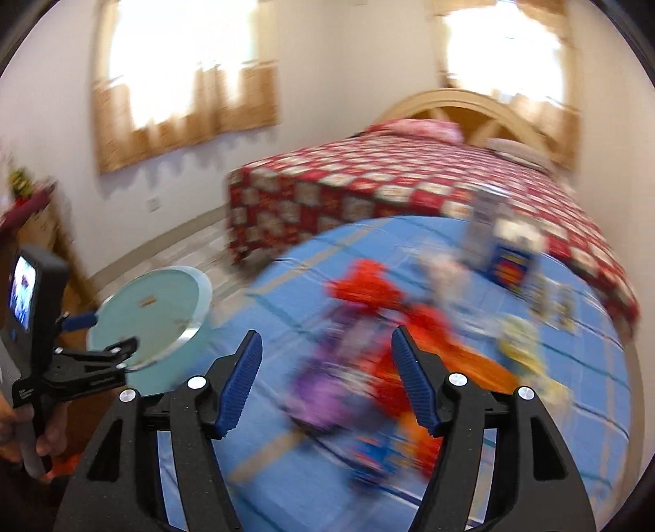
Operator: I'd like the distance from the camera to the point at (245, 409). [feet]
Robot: 0.6 feet
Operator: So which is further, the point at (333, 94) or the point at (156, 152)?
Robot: The point at (333, 94)
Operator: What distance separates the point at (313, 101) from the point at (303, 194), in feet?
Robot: 6.8 feet
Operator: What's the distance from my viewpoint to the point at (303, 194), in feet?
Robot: 2.8 feet
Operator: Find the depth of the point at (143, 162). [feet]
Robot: 4.1 feet
